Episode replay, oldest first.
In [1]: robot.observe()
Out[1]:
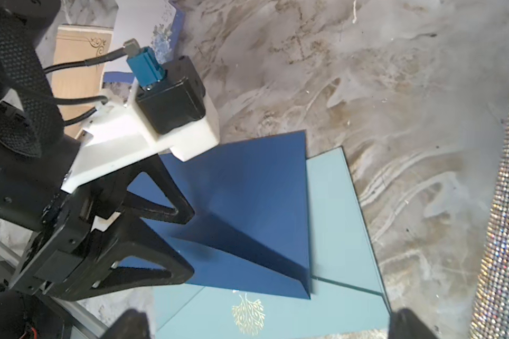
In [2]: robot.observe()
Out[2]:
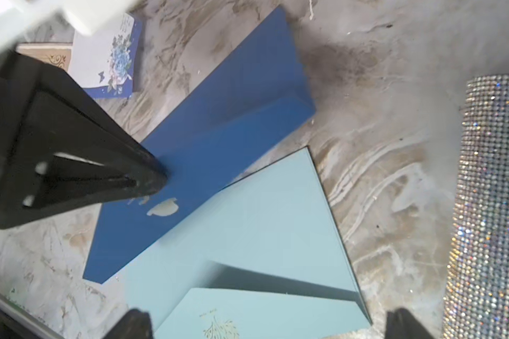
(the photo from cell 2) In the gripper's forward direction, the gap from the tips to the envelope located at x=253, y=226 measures 14.3 cm.
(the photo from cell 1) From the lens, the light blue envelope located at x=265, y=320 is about 27.1 cm away.
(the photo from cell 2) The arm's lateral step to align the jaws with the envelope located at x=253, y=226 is 1.4 cm to the left.
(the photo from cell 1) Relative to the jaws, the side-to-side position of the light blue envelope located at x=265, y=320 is 0.5 cm to the left.
